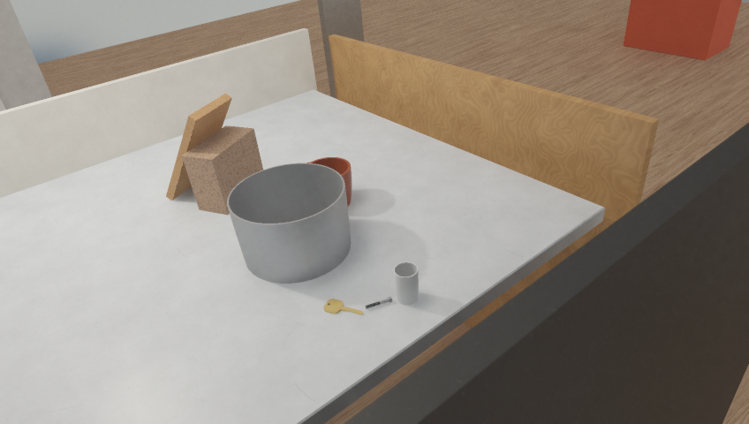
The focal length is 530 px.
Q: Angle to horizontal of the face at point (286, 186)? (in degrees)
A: 89 deg
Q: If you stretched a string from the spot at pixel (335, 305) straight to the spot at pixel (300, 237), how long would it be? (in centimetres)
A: 10 cm
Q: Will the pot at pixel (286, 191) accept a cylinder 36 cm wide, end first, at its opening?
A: no
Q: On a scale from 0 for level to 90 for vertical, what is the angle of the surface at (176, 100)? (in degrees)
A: 90 deg
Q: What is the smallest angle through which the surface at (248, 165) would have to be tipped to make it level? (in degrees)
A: 90 deg
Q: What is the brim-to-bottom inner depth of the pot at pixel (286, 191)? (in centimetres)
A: 10 cm
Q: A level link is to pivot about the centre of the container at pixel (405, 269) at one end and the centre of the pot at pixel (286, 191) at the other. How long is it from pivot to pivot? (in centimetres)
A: 21 cm
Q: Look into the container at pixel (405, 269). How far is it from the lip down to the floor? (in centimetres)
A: 5 cm
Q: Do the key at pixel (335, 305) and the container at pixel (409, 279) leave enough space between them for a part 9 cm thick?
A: no
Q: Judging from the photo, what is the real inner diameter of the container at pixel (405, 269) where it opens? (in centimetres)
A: 3 cm
